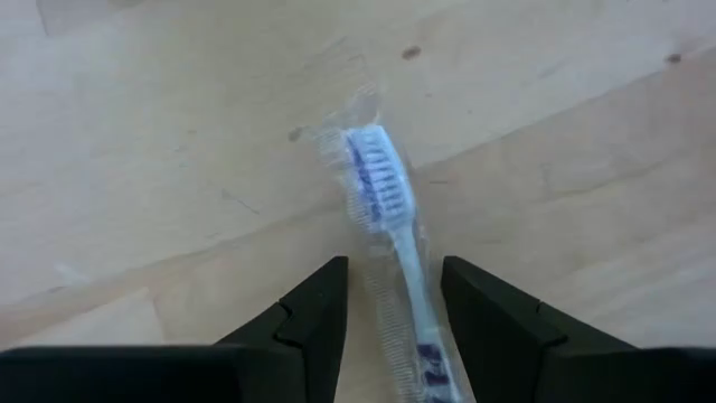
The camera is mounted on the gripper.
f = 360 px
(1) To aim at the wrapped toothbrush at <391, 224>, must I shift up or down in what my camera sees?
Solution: up
